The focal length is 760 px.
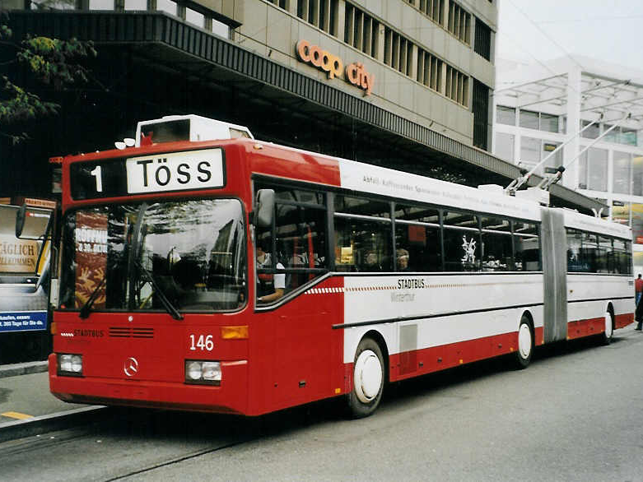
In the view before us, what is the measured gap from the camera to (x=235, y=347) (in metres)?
6.70

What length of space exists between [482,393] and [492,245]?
2857mm

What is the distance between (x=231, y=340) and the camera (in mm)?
6695

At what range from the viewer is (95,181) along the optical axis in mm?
7575

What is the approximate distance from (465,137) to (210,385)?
93.5 ft

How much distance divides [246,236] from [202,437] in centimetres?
212

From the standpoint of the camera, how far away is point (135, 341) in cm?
702

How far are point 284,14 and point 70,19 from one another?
31.1 ft

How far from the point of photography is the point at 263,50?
767 inches

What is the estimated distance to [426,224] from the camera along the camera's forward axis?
10.1 metres

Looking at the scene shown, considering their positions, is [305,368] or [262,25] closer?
[305,368]

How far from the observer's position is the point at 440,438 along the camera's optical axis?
24.0 ft

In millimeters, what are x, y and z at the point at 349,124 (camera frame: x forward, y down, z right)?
(19019, -2925, 702)

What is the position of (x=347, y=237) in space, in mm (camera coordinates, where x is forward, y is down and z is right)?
(8423, -41, 293)

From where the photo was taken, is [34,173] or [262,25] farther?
[262,25]

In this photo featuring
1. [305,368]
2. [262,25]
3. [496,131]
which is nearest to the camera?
[305,368]

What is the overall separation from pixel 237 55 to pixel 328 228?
22.3 feet

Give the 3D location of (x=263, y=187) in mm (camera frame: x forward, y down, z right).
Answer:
(7169, -503, -546)

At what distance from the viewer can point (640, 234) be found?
6946cm

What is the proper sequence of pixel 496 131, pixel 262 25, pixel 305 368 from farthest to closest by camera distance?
pixel 496 131, pixel 262 25, pixel 305 368

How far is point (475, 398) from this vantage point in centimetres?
996

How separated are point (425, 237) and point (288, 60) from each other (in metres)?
11.9

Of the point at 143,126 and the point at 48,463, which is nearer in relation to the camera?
the point at 48,463
